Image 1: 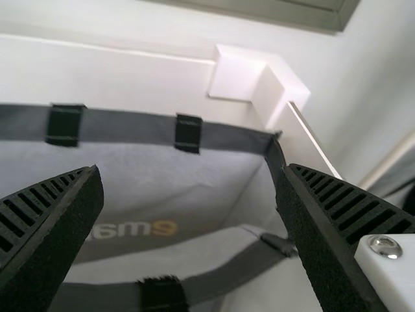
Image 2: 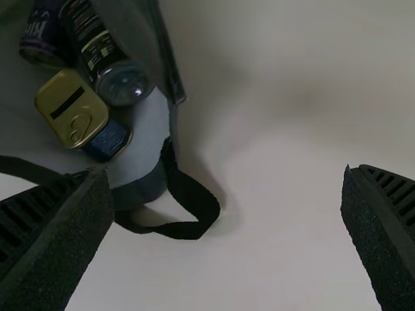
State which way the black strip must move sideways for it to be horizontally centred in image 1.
right
